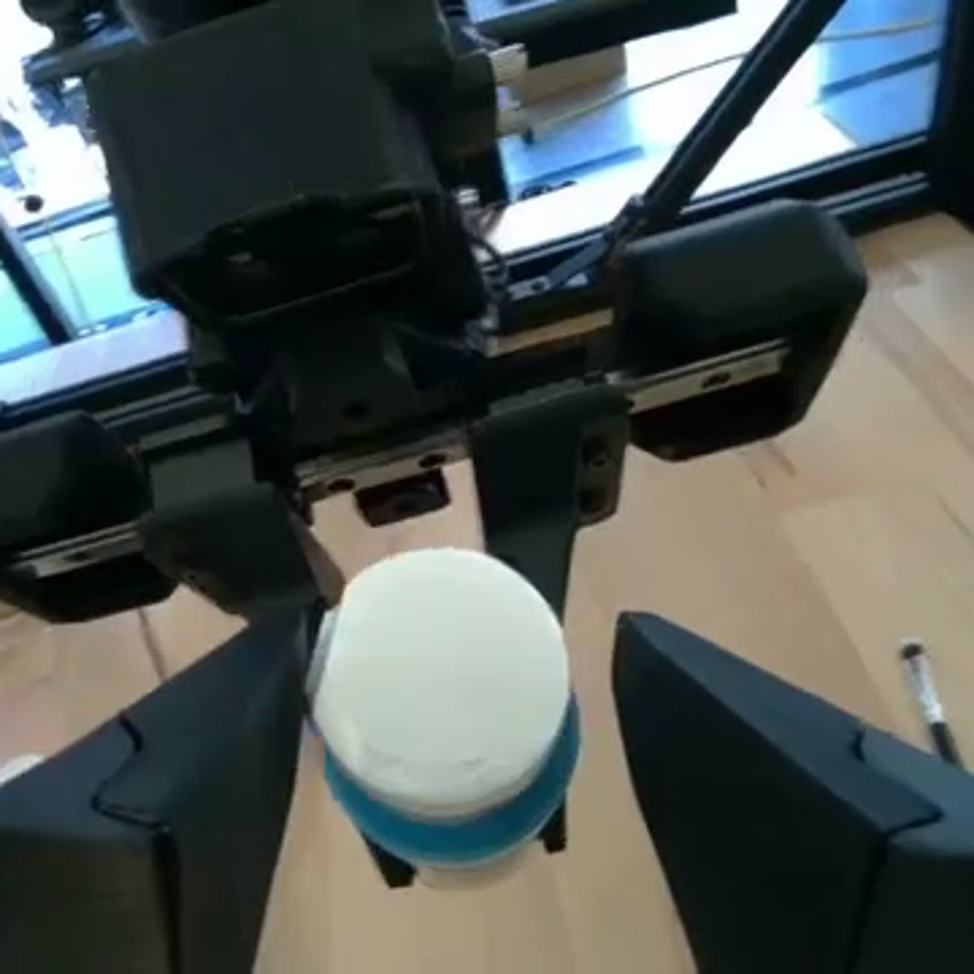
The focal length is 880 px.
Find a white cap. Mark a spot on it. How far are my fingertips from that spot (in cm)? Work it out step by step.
Where the fingertips would meet: pixel (457, 648), depth ~ 11.0 cm
White cap: pixel (439, 683), depth ~ 8.8 cm
Ahead = object depth - fingertip depth = 8.8 - 11.0 = -2.2 cm
Right of the fingertips ~ -0.4 cm
Down from the fingertips ~ 0.0 cm
Distance = sqrt(ahead**2 + right**2 + down**2) = sqrt((-2.2)**2 + (-0.4)**2 + 0.0**2) = 2.2 cm
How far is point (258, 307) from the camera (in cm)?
15.5
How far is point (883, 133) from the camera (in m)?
0.583
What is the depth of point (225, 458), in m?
0.170
